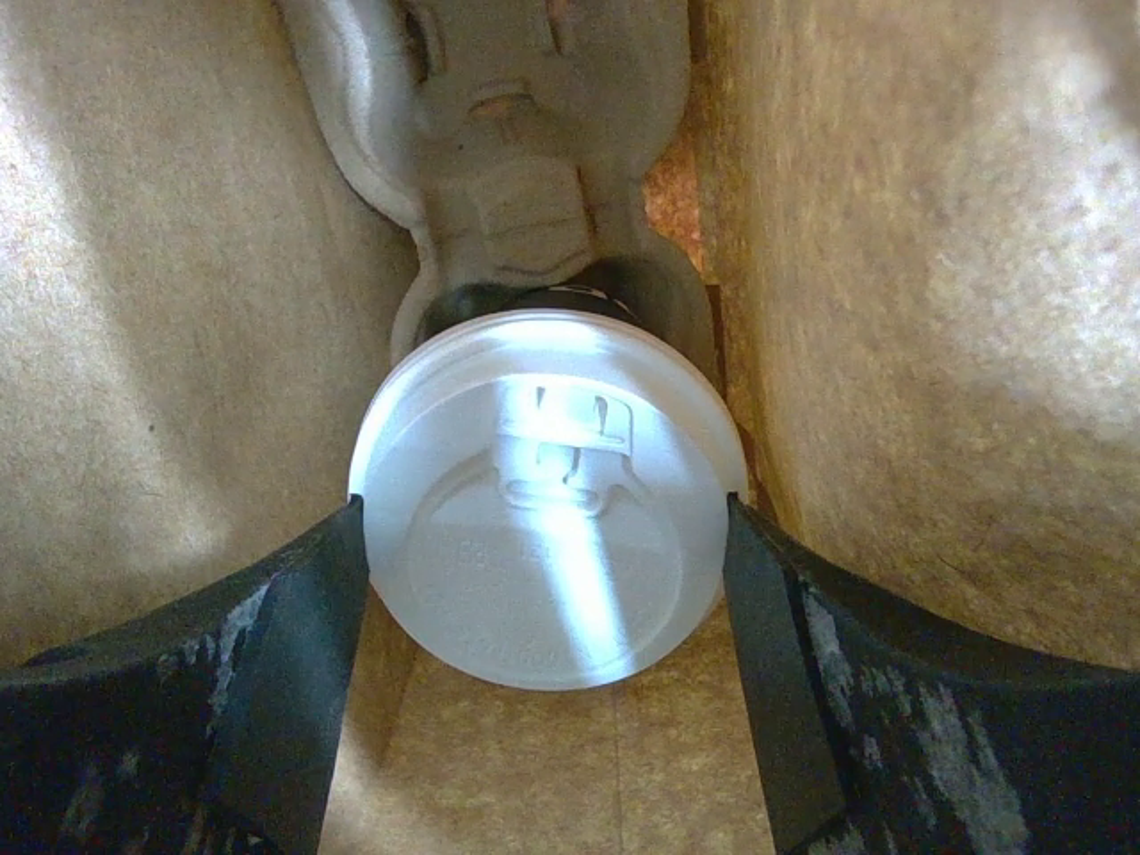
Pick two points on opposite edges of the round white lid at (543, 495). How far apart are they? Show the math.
True size ~ 8.1 cm
Edges: (496, 680), (589, 316)
Size in pixels = sqrt((589 - 496)**2 + (680 - 316)**2) = 376 px
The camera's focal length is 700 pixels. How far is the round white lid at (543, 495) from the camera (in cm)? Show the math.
Depth = focal length * true size / size in pixels = 700 * 8.1 / 376 = 15.1 cm
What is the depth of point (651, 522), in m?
0.143
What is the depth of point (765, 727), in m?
0.116
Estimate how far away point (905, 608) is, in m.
0.090
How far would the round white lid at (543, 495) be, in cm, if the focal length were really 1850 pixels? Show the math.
Depth = focal length * true size / size in pixels = 1850 * 8.1 / 376 = 39.9 cm
